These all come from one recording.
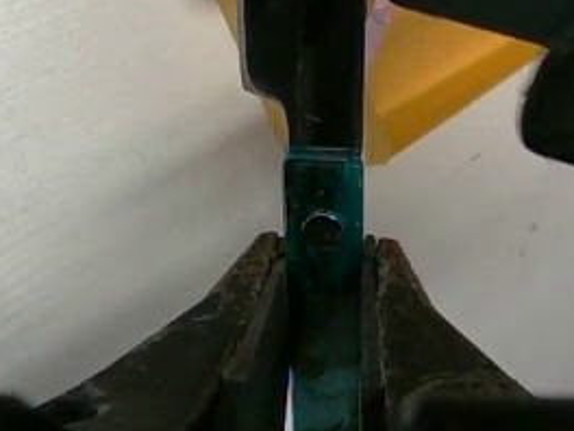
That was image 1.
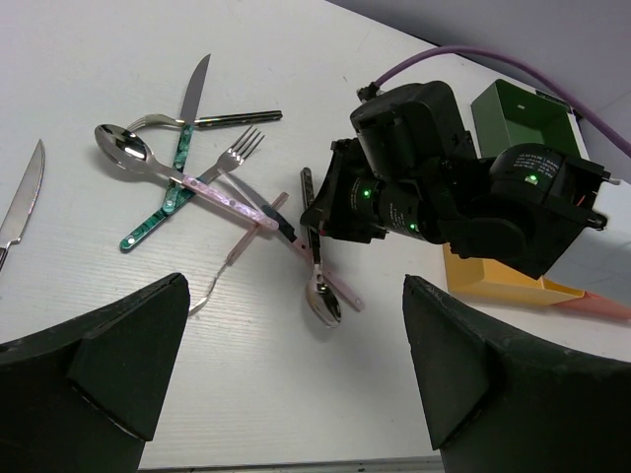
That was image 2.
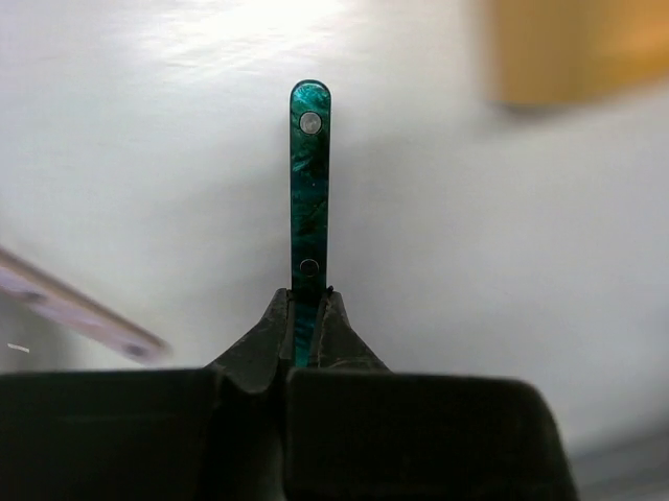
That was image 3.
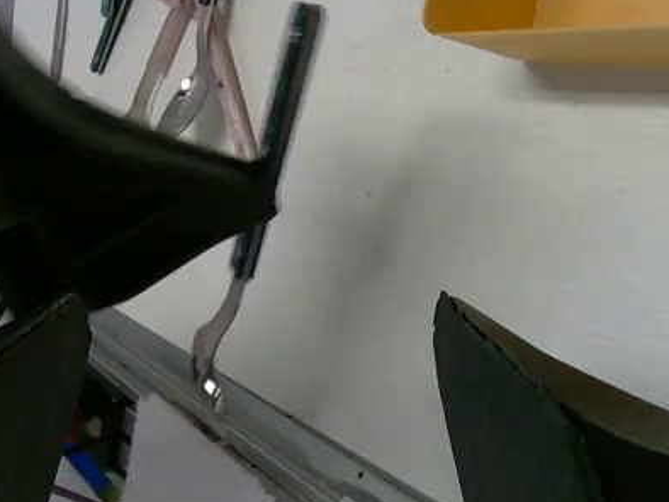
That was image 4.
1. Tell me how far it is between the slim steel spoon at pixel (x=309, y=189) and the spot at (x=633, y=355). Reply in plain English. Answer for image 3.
The distance separating the slim steel spoon at pixel (x=309, y=189) and the spot at (x=633, y=355) is roughly 20.6 cm.
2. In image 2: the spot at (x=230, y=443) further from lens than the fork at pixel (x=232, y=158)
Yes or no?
No.
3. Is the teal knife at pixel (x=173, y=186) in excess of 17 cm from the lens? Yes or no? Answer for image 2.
Yes.
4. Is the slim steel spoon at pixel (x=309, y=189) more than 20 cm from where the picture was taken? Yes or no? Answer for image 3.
No.
